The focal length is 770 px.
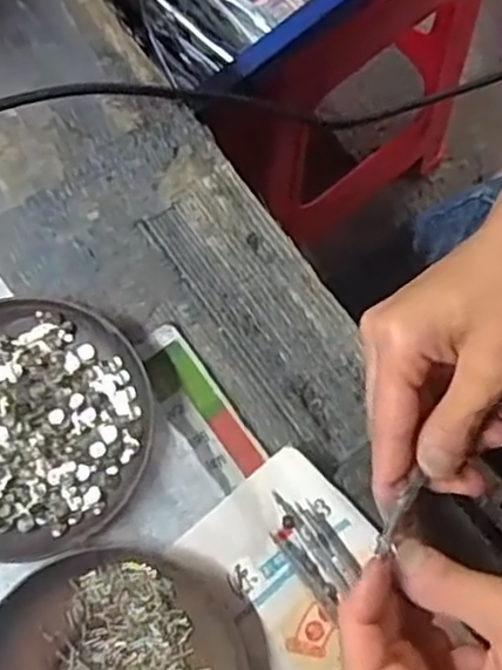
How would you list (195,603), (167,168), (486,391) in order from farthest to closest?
(167,168), (195,603), (486,391)

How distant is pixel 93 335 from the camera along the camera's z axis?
365 millimetres

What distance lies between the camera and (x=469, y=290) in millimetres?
299

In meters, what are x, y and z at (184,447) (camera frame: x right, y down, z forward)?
(-0.030, 0.052, 0.361)

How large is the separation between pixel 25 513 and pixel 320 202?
0.577 meters

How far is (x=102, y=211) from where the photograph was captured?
38.8 centimetres

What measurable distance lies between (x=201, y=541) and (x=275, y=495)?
39mm

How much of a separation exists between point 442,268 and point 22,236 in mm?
207

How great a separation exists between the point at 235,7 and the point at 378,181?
0.362 meters

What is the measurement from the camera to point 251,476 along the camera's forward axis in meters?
0.363

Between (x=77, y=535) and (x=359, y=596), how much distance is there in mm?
130

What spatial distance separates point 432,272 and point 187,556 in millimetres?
168

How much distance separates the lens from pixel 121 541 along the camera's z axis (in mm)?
348

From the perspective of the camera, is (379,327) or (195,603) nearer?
(379,327)

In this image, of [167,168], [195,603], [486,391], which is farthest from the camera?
[167,168]

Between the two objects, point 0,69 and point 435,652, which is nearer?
point 435,652

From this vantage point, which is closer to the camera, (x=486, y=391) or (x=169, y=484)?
(x=486, y=391)

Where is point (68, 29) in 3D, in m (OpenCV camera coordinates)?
(-0.095, -0.161, 0.401)

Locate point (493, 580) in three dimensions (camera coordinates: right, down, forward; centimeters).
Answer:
(8.8, 8.8, 27.7)

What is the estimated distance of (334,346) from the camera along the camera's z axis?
377 mm

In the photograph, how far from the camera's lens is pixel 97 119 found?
395 mm

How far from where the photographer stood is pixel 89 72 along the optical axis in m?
0.396

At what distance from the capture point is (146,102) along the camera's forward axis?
0.394 metres
